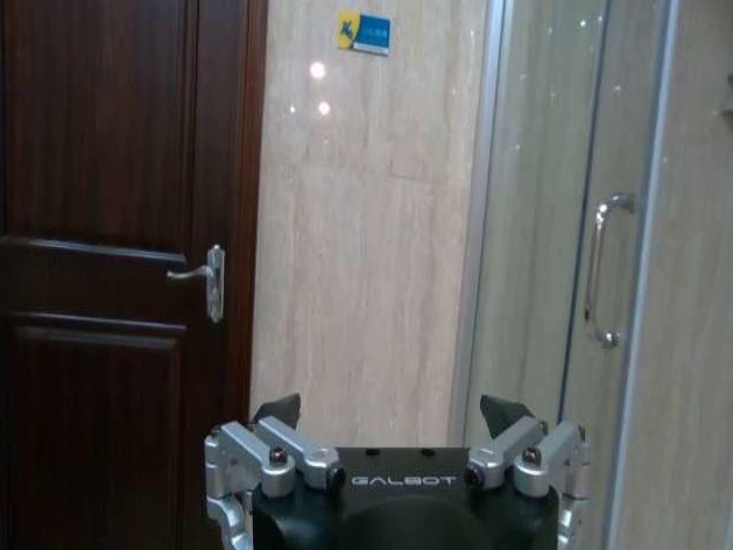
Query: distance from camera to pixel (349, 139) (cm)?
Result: approximately 88 centimeters
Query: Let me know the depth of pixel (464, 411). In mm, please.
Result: approximately 915 millimeters
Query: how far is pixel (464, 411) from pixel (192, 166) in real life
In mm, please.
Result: approximately 809 millimeters
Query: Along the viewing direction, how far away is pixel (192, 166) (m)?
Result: approximately 0.94 meters
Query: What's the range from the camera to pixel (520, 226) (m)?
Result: approximately 0.84 meters
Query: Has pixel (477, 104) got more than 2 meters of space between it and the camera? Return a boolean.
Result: false
